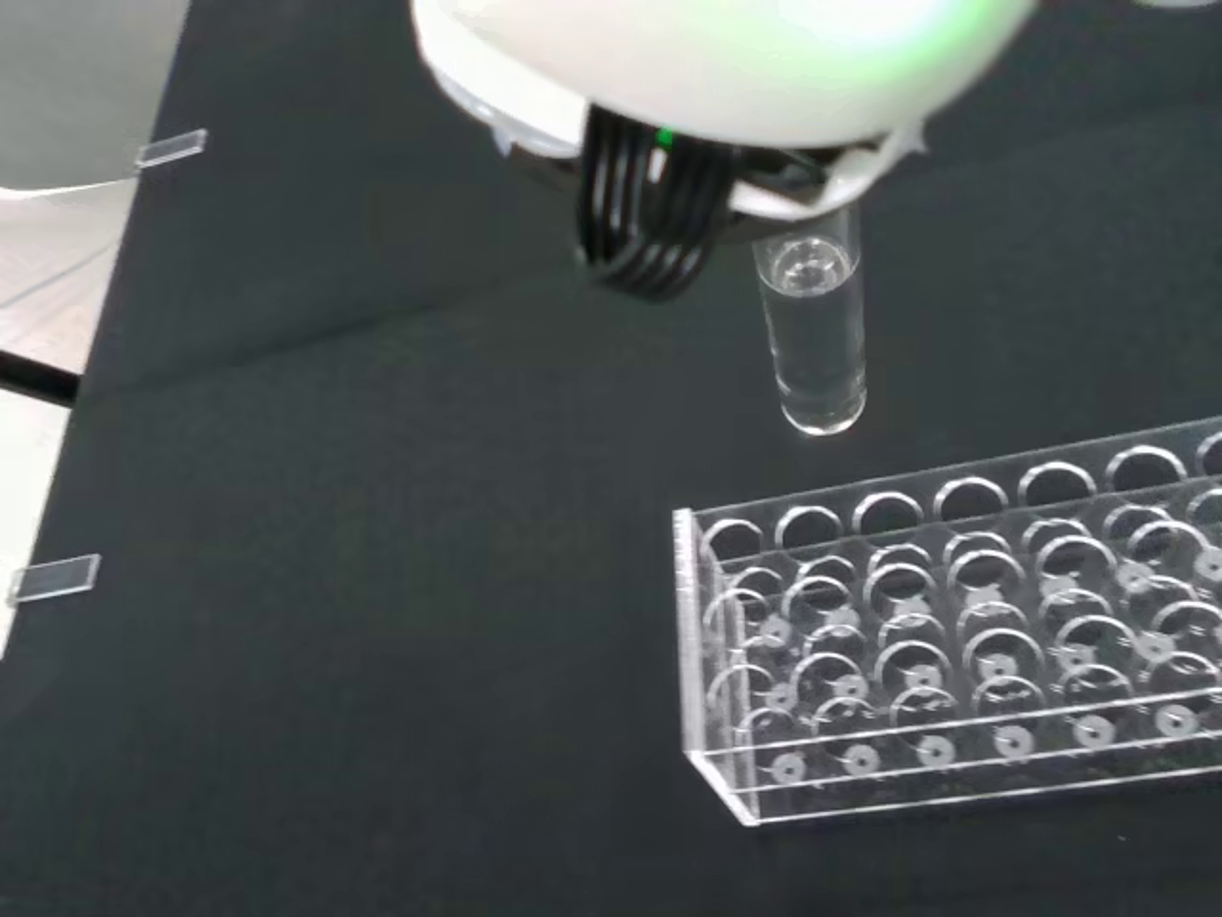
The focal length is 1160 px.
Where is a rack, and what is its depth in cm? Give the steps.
Position in the image: (965, 637)
Edge pixels: (938, 469), (977, 797)
Span in the image = sqrt((977 - 938)^2 + (797 - 469)^2) = 330 px
Physical span: about 11.7 cm
Depth = focal length * physical span / span in the image = 1160 * 11.7 / 330 = 41.1 cm
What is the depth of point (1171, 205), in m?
0.46
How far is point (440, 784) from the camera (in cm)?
42.7
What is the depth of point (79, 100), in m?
1.68
